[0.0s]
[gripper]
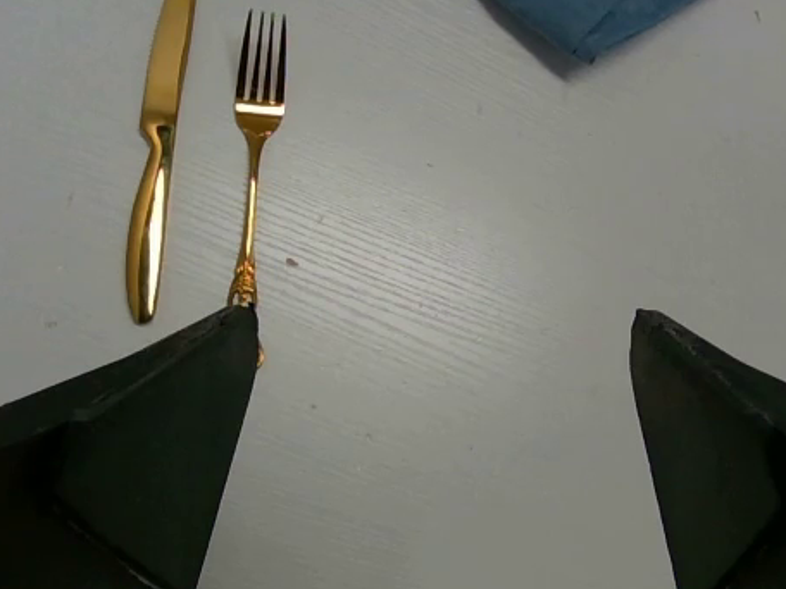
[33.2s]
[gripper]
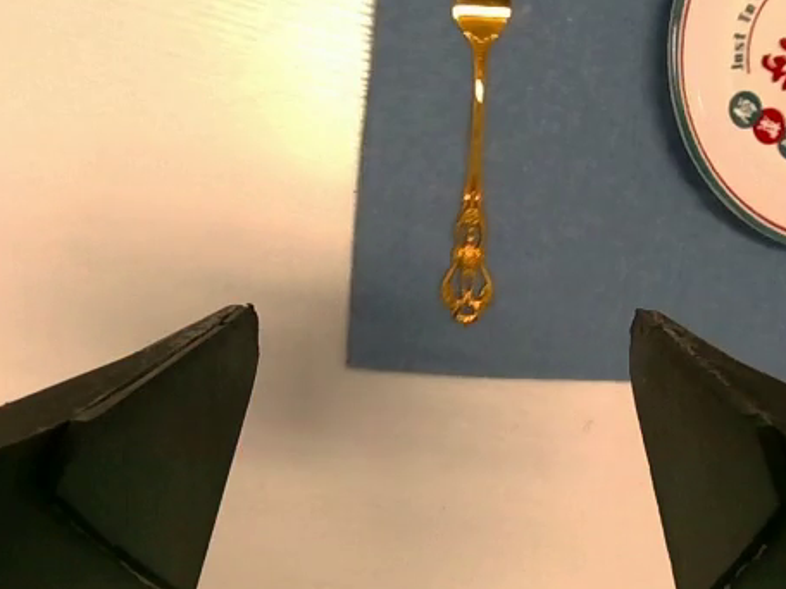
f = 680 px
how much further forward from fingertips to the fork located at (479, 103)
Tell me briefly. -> Approx. 178 mm.
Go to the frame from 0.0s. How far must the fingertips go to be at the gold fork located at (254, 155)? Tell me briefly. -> 262 mm, roughly.
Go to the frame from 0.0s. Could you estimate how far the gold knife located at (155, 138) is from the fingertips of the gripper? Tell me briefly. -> Something like 274 mm.
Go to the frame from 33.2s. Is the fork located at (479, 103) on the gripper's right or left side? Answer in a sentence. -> The answer is right.
